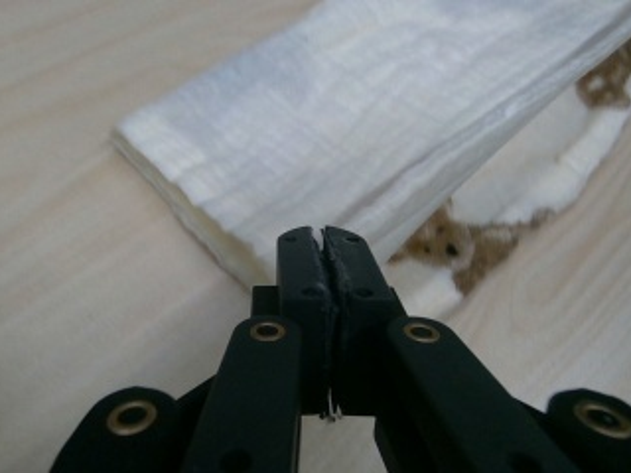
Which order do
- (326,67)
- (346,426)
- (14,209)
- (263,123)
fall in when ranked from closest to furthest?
(346,426) < (14,209) < (263,123) < (326,67)

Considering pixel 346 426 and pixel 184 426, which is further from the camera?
pixel 346 426

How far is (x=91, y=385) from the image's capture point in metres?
0.131

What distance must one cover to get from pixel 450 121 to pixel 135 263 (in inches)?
5.96

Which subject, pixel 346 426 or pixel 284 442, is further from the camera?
pixel 346 426

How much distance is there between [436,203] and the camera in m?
0.178

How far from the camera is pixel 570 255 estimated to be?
0.576 ft

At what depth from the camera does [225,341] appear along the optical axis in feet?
0.468

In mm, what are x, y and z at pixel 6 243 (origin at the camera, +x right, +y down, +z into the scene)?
(-114, 3, 149)

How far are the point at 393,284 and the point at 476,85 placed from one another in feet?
0.391

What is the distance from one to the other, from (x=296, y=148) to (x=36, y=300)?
4.56 inches

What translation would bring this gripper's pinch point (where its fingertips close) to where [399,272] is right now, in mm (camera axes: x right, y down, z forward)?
(31, 6, 48)

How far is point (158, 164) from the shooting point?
0.173 m

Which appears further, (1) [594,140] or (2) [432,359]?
(1) [594,140]

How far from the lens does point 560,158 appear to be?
0.199 meters

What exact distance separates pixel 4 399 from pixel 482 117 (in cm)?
22.0

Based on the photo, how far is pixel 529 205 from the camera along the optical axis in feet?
0.605

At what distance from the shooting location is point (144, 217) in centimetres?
16.1

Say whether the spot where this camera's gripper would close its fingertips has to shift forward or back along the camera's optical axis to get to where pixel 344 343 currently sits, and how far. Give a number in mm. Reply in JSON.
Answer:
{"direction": "back", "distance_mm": 33}

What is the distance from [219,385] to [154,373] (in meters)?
0.087

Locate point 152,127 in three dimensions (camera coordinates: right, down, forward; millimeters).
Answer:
(-71, -48, 182)

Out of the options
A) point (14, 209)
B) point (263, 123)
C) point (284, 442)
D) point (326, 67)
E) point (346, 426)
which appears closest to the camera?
point (284, 442)

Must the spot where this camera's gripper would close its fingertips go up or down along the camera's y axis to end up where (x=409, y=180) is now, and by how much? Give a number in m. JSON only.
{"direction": "up", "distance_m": 0.031}

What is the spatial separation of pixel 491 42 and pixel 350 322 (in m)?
0.213

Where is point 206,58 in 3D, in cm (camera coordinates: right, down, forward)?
(-5.4, -8.8, 20.6)

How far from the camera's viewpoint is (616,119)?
0.708 feet

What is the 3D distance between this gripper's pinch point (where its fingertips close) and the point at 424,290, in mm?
63
